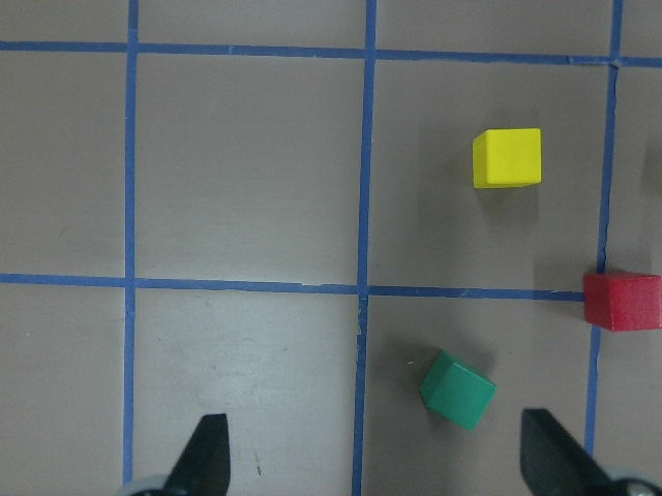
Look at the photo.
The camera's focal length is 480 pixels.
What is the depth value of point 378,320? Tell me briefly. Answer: 49.3 centimetres, roughly.
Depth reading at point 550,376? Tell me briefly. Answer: About 49.5 centimetres from the camera.
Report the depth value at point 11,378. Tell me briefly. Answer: 50.0 centimetres from the camera.
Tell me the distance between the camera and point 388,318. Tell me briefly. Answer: Somewhere near 49.3 centimetres.
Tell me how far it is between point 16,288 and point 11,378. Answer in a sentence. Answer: It comes to 9.5 centimetres.
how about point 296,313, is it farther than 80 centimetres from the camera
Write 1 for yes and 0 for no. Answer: 0
